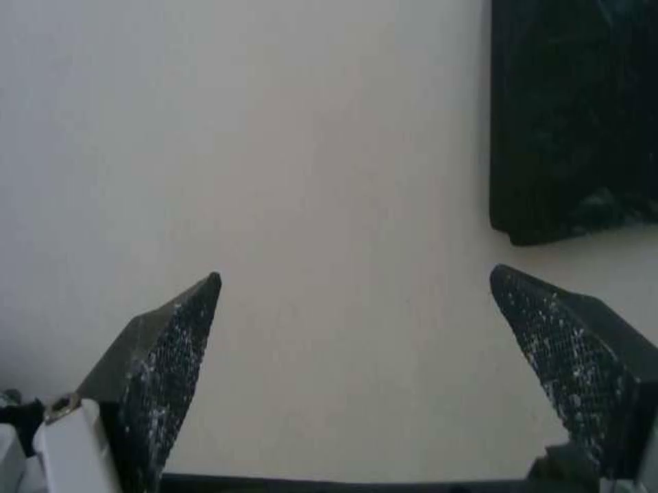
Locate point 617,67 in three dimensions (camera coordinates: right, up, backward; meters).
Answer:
(0.318, 0.151, -0.363)

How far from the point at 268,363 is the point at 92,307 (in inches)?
12.53

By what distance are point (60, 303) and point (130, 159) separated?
0.882 ft

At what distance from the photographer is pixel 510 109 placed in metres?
0.387

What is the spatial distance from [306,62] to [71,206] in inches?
16.37

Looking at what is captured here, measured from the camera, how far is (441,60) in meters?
0.405

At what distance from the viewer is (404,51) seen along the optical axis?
40.7cm

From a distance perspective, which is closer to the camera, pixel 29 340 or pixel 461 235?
pixel 461 235

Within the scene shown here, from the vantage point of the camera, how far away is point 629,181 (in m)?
0.401

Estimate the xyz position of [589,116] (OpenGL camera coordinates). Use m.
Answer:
(0.301, 0.116, -0.381)

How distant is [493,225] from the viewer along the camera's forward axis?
44.9cm

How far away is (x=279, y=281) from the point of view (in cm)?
52.2

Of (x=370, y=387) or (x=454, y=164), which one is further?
(x=370, y=387)

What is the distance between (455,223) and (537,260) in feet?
0.402

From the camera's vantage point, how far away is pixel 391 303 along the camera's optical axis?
0.515m

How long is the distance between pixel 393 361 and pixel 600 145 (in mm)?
350

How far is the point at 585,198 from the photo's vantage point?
41.0 cm

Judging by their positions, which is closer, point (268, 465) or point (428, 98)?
point (428, 98)

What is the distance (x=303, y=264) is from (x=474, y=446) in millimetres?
372

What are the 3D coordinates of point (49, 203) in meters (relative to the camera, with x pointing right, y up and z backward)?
(-0.449, 0.056, -0.531)

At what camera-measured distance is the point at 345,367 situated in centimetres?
55.8
